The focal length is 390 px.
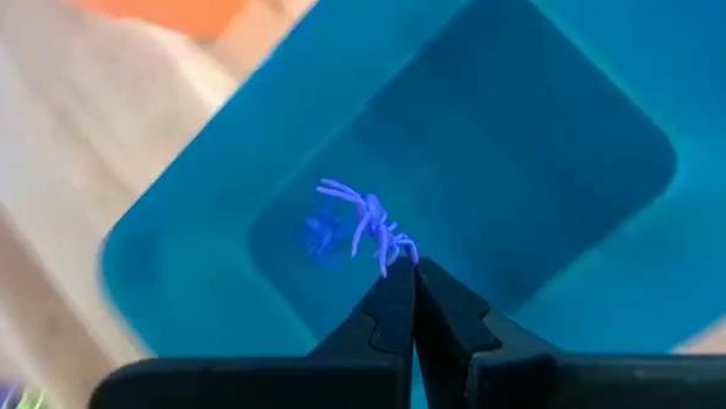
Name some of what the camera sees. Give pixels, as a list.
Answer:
- purple spider (366,225)

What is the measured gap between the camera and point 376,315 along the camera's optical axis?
0.071 meters

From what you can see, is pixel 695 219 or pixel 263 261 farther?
pixel 263 261

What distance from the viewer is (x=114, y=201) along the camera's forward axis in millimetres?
209

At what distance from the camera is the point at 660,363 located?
0.112 ft

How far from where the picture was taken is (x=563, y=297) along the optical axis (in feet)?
0.507

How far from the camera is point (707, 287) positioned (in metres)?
0.143

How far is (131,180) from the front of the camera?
20.6cm

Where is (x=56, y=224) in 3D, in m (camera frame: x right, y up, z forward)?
(-0.167, -0.011, 0.220)

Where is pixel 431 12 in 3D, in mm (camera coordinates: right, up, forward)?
(28, 78, 158)

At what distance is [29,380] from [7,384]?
16mm

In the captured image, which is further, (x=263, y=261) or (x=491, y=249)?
(x=263, y=261)

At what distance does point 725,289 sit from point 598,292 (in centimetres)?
4.5

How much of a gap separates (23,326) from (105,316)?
0.188 feet

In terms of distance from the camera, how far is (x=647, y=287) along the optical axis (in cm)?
14.8

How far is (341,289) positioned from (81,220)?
149 millimetres

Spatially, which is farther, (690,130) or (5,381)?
(5,381)

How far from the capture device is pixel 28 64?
217 mm
